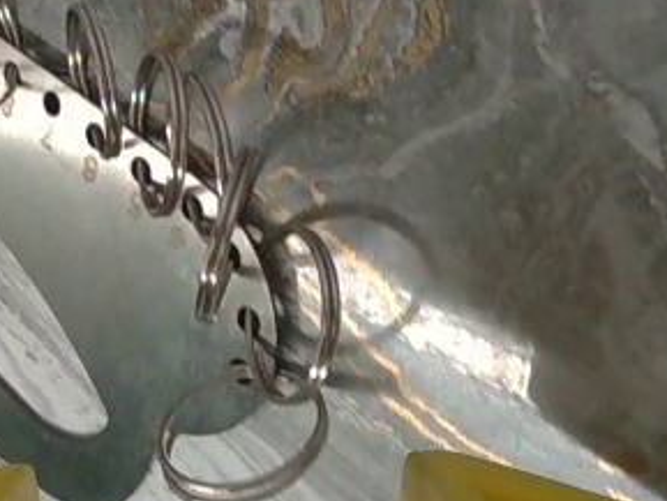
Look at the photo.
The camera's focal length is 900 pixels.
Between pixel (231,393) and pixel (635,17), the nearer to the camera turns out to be pixel (635,17).
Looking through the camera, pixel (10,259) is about 15.4 cm away.
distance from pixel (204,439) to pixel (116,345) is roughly 2.1 cm
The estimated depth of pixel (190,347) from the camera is 13.6 cm.
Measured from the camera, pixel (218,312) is 13.1 cm away.
